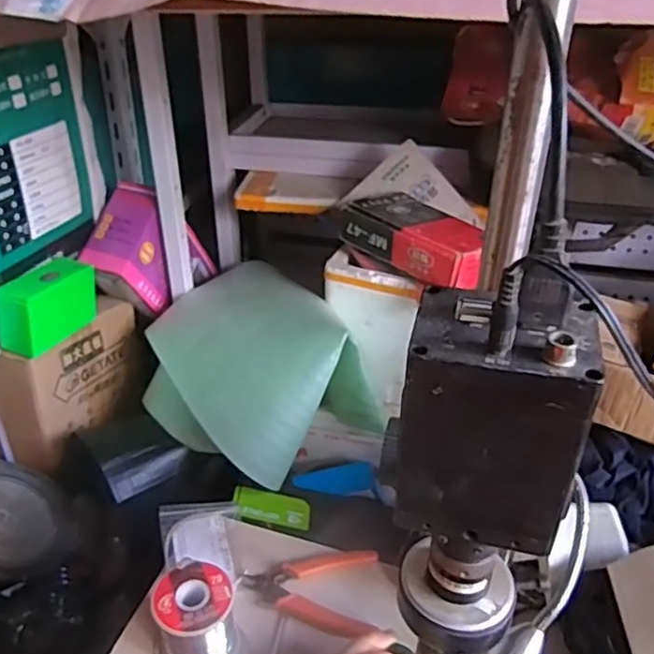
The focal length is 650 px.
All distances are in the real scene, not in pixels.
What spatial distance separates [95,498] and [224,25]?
88.5cm

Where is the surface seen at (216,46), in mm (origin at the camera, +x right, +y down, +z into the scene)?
(-187, -471, 1095)

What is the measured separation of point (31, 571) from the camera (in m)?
0.877

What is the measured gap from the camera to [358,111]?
4.532 feet

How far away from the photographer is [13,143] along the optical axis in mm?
860

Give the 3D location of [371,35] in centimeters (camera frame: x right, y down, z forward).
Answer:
(10.1, -68.6, 156.2)

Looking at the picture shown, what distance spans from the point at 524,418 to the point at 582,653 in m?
0.347

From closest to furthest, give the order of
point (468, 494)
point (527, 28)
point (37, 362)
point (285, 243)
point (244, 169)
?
point (468, 494) < point (527, 28) < point (37, 362) < point (244, 169) < point (285, 243)

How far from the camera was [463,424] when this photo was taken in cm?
24.3

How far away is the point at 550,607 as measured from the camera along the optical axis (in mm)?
437

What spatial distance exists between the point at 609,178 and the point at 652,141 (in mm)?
87

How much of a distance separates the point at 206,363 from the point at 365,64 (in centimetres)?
100.6

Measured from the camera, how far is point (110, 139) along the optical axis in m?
1.106

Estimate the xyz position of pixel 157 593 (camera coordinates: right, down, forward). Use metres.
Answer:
(-0.132, 0.208, 0.493)

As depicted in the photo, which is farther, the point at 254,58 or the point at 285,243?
the point at 285,243

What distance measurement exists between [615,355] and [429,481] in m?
0.802

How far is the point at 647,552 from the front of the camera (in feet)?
1.536

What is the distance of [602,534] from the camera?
51.2cm

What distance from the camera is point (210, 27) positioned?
1.080 metres

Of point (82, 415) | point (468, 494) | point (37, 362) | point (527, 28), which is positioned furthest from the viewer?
point (82, 415)

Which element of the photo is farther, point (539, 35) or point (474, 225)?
point (474, 225)

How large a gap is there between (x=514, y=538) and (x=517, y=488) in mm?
28

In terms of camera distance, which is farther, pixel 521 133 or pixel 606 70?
pixel 606 70
